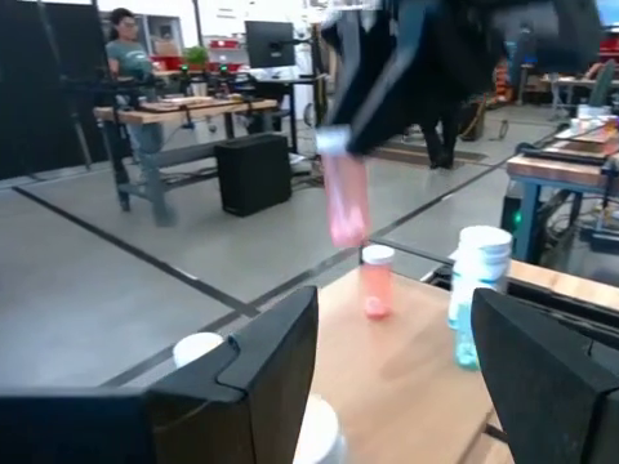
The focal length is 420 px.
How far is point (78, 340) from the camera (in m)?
1.87
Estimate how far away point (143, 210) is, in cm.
333.6
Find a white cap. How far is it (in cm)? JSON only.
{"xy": [195, 340], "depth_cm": 24.2}
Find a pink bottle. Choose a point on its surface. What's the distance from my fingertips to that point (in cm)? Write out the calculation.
Where the fingertips would meet: pixel (403, 308), depth: about 11.0 cm
Pink bottle: pixel (378, 255), depth: about 35.6 cm
Ahead = object depth - fingertip depth = 35.6 - 11.0 = 24.6 cm
Right of the fingertips: about 0.1 cm
Down from the fingertips: about -0.2 cm
Total distance = sqrt(ahead^2 + right^2 + down^2) = sqrt(24.6^2 + 0.1^2 + (-0.2)^2) = 24.6 cm
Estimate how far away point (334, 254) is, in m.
2.70
